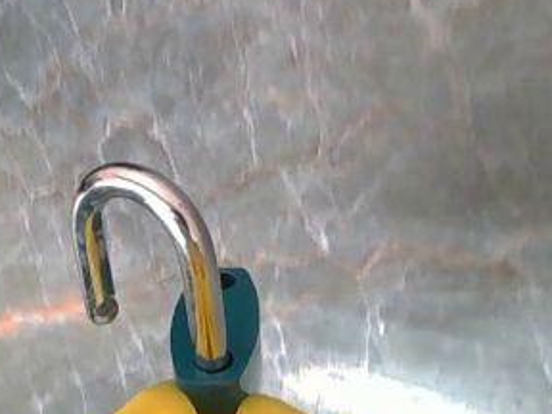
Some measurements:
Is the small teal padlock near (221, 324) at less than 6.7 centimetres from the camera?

no

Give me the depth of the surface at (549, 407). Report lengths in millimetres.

132 millimetres, roughly.

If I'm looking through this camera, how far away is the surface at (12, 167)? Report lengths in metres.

I'd estimate 0.206 metres.

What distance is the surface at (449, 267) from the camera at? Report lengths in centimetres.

Roughly 13.8 centimetres.

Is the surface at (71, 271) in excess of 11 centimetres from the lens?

yes

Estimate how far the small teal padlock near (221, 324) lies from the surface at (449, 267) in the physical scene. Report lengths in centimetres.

They're about 6.0 centimetres apart.

